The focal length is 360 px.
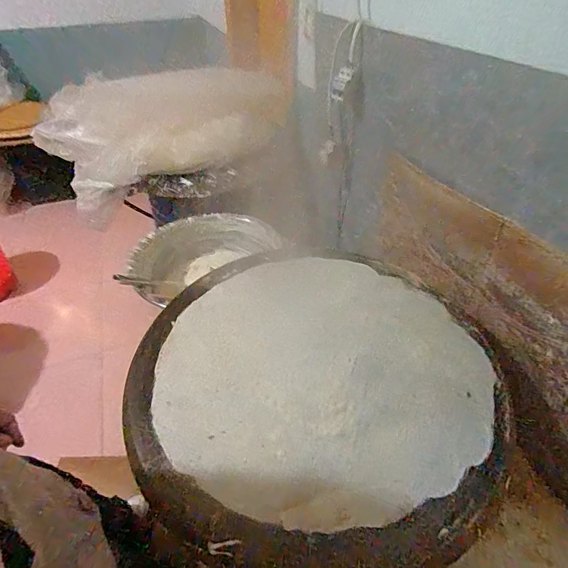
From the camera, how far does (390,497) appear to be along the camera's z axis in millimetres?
404

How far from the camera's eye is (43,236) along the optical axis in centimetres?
211.2

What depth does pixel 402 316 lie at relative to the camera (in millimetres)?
584

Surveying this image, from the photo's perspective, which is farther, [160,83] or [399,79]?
[160,83]

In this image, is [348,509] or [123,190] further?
[123,190]

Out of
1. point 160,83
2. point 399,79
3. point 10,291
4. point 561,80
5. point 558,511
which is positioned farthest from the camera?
point 10,291

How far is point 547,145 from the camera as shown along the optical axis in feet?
1.652

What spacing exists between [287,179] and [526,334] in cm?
72.1

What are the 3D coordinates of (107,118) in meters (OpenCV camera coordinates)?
(-0.519, -0.489, 1.071)

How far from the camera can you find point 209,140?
3.595 feet

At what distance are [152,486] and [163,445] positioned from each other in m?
0.046

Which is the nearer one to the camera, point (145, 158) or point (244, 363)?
point (244, 363)

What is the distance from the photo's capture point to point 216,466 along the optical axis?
0.427 metres

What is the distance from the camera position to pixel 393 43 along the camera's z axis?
0.709 m

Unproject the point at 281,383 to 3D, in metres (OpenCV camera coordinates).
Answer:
(-0.004, 0.136, 0.498)

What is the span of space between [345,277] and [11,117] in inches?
85.96

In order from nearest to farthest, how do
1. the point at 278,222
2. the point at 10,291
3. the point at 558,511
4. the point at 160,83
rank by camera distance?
the point at 558,511
the point at 278,222
the point at 160,83
the point at 10,291

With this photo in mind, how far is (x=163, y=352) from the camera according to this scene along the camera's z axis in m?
0.541

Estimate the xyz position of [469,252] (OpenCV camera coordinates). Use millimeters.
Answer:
(346, -58, 677)

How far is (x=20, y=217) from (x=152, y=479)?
221.0cm

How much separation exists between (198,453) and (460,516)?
0.988ft

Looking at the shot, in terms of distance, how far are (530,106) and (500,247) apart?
8.41 inches

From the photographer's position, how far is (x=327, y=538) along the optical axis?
1.240ft
